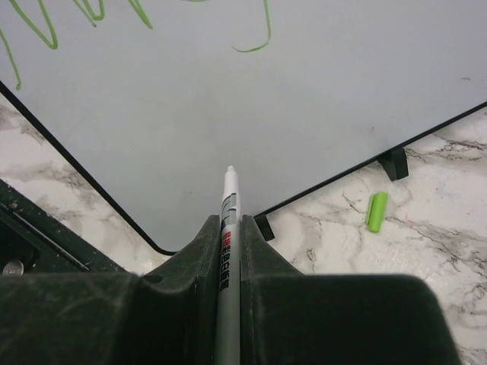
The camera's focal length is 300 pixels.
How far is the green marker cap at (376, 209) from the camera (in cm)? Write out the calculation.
True size ~ 4.2 cm
Endpoints: (371, 231), (380, 192)
Size in pixels = sqrt((380 - 371)**2 + (231 - 192)**2) = 40 px
Distance = focal length * true size / size in pixels = 300 * 4.2 / 40 = 31.5 cm
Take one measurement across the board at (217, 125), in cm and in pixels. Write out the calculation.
True size ~ 36.8 cm
Endpoints: (36, 125), (437, 125)
Size in pixels = 437 - 36 = 401 px
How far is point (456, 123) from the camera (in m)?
0.323
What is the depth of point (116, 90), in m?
0.216
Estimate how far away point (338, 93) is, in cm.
26.0
